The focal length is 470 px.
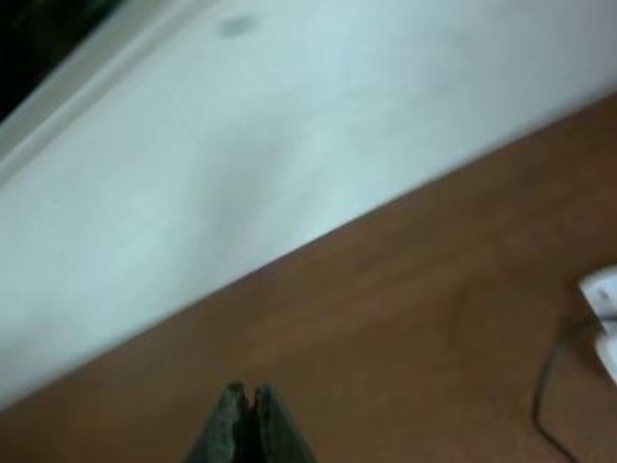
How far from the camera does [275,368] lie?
634 mm

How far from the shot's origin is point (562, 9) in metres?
0.47

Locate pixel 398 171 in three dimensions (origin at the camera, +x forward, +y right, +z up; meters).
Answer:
(0.615, 0.112, 0.076)

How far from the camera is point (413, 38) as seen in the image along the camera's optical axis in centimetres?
46.0

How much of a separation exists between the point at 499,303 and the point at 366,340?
0.16 meters

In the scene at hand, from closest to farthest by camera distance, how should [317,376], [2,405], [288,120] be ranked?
[288,120], [317,376], [2,405]

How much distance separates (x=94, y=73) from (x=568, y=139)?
1.695 feet

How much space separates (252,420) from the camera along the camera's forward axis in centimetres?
7.4

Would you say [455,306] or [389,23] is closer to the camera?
[389,23]

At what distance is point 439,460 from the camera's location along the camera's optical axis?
491mm

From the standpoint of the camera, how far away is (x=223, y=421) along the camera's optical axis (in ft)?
0.24

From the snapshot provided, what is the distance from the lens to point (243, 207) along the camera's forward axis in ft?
1.97

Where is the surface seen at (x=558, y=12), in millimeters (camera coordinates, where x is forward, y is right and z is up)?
(475, 236, 209)

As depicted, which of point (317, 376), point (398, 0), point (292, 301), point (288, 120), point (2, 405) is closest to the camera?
point (398, 0)

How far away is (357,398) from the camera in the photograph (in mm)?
561

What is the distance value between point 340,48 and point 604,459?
0.43m

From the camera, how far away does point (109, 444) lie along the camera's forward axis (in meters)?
0.73

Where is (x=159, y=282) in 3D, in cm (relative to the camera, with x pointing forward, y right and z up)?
(69.7, -22.8, -7.9)

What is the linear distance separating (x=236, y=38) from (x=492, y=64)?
26.9 centimetres

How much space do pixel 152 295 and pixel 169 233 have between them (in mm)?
162

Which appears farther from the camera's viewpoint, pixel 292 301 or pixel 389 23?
pixel 292 301

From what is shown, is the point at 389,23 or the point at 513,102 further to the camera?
the point at 513,102

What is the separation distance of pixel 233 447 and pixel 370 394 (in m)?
0.52
